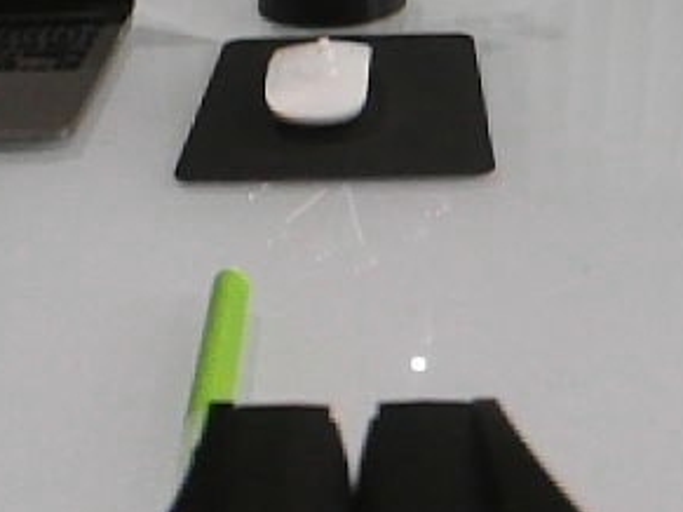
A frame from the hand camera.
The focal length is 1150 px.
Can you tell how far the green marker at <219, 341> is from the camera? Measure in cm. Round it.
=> 43 centimeters.
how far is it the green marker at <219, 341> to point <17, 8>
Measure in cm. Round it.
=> 45 centimeters.
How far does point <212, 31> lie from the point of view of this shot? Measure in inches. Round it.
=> 31 inches.
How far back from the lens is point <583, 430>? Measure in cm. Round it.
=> 40 centimeters.
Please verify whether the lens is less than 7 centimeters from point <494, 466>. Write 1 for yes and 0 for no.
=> 0
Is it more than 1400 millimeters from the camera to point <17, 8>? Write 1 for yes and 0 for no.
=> 0
